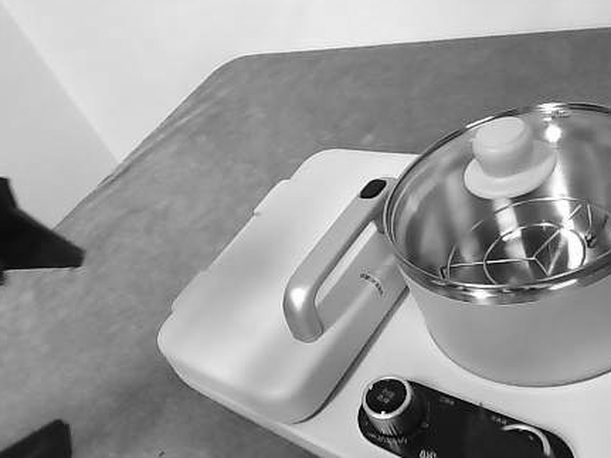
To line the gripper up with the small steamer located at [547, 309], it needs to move 14.4 centimetres right.
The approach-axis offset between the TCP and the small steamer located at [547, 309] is 20.0 centimetres.
